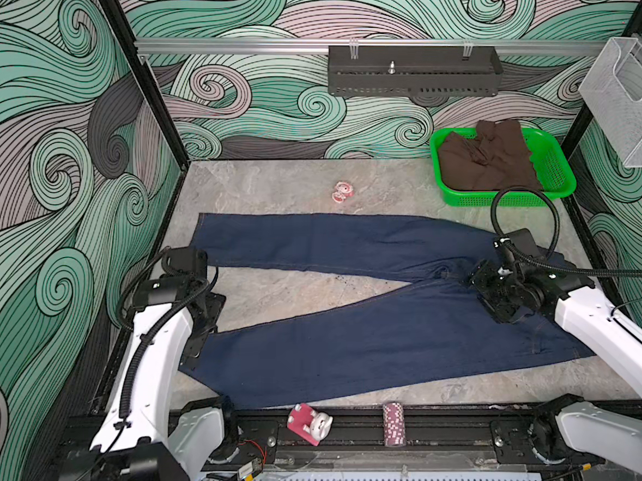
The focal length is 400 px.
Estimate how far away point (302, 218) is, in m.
1.111
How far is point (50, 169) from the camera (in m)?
0.738
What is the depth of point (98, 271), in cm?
87.9
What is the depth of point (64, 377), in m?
0.766
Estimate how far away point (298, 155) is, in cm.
127.1
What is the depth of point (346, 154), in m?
1.275
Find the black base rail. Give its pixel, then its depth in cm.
(261, 433), 75.0 cm
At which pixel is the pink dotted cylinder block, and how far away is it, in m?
(394, 417), 0.747 m
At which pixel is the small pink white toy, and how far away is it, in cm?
(343, 189), 113.1 cm
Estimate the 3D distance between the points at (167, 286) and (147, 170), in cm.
64.1
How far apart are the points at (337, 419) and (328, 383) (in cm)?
6.8
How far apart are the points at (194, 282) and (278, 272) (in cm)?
42.1
